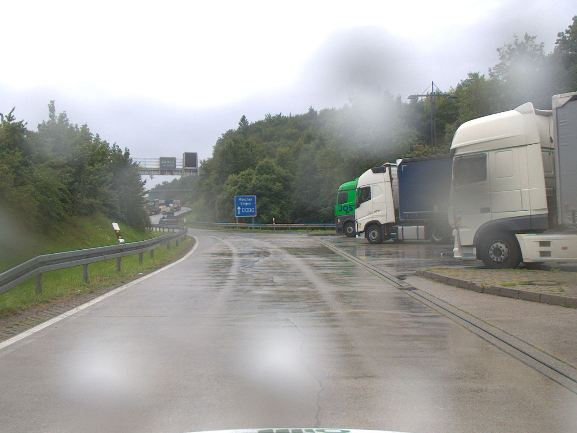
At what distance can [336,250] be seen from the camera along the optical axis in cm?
2583

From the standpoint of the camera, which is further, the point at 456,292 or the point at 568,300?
the point at 456,292

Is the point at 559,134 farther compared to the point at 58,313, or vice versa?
the point at 559,134

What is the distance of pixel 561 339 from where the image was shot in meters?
7.31

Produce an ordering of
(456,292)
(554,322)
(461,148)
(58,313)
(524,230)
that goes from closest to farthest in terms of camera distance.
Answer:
(554,322) < (58,313) < (456,292) < (524,230) < (461,148)

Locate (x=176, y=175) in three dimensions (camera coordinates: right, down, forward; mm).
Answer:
(-12175, -4228, 62747)

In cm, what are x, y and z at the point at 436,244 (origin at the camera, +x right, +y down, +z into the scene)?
(688, 124, 2733)

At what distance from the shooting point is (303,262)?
19.5 m

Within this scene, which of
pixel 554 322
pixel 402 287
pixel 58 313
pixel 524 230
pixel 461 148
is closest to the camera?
pixel 554 322

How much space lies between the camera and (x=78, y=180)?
22869 mm

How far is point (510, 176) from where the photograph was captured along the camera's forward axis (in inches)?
559

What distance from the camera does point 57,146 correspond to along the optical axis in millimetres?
22749

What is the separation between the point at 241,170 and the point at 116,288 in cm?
6764

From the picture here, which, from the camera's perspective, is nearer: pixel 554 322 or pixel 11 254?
pixel 554 322

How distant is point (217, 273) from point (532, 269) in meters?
7.67

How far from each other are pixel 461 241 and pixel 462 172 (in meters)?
1.76

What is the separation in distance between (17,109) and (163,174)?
140 ft

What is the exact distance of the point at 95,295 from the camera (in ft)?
36.4

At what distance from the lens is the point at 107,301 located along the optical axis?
1028cm

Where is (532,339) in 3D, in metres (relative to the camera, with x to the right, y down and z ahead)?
(3.04, 1.46, 7.37)

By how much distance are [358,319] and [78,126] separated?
2364 centimetres

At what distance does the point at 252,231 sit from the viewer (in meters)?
61.2

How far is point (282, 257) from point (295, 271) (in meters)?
5.10
